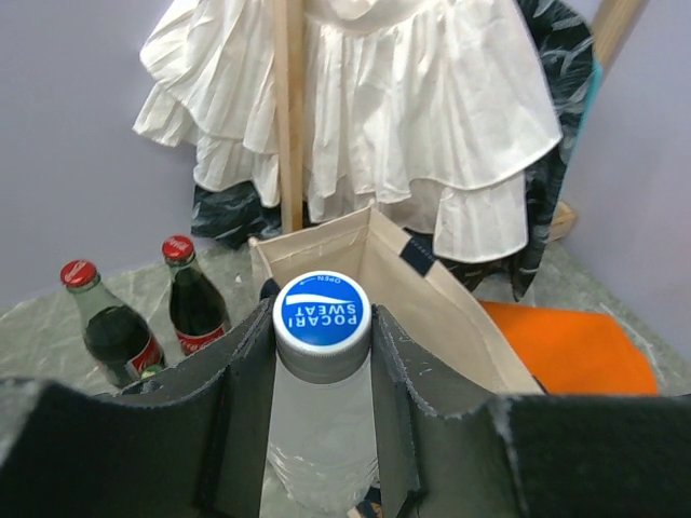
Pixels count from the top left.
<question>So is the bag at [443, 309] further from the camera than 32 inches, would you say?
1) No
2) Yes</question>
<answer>1</answer>
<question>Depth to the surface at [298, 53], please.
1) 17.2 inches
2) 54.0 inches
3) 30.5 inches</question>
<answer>1</answer>
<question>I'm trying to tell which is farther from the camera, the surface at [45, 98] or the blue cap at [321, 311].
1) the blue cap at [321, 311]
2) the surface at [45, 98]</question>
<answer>2</answer>
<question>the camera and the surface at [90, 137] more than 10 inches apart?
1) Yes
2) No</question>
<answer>1</answer>
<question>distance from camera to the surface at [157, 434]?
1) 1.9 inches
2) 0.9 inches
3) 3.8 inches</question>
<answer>1</answer>
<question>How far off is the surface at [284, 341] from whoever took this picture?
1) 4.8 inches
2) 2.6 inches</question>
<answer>1</answer>
